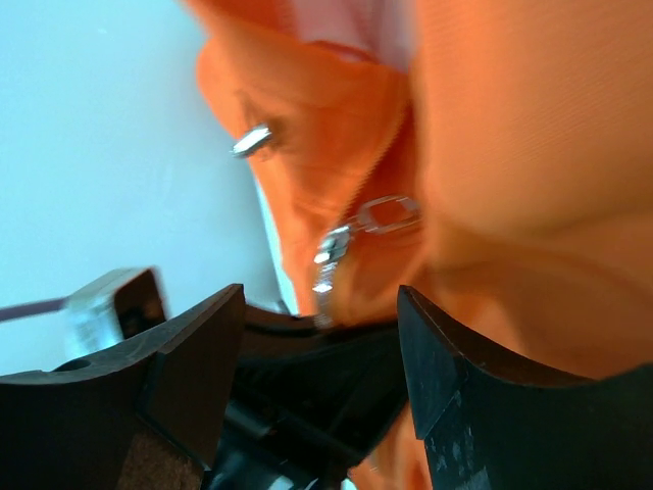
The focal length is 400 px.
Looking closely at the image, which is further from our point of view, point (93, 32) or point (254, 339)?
point (93, 32)

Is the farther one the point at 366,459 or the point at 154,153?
the point at 154,153

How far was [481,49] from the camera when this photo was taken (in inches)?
2.80

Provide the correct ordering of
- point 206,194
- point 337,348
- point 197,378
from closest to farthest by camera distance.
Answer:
point 197,378 < point 337,348 < point 206,194

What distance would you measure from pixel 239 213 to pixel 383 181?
0.600 m

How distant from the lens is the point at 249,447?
18.8 centimetres

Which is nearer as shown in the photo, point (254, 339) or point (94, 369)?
point (94, 369)

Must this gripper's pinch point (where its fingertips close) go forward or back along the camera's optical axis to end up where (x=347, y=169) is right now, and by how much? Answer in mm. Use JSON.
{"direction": "forward", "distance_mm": 23}

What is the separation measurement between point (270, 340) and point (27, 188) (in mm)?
611

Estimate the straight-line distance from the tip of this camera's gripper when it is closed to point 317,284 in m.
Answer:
0.019

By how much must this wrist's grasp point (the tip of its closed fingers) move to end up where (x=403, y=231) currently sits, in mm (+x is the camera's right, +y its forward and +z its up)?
(32, 7, 23)

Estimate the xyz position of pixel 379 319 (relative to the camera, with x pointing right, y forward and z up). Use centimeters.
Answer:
(2.0, 18.7, -3.6)

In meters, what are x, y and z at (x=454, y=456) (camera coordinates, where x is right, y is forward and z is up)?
(0.023, 0.077, -0.042)

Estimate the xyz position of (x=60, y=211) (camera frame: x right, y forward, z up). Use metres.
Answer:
(-0.438, 0.631, 0.048)

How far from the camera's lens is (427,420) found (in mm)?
100

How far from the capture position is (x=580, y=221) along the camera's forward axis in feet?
0.279

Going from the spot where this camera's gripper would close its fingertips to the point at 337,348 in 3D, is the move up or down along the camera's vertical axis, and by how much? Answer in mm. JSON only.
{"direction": "down", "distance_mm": 32}

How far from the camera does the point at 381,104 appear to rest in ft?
0.537

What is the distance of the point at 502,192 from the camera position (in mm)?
84

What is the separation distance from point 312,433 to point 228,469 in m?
0.047

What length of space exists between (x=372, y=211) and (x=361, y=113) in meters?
0.040

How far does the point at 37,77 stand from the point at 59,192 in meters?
0.168

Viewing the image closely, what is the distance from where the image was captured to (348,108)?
0.525ft

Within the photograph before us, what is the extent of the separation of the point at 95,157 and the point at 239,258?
28.9 centimetres

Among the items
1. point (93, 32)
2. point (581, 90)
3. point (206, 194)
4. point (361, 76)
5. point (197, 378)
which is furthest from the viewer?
point (206, 194)

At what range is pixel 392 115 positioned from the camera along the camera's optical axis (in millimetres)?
166

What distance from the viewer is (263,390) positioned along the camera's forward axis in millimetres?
191
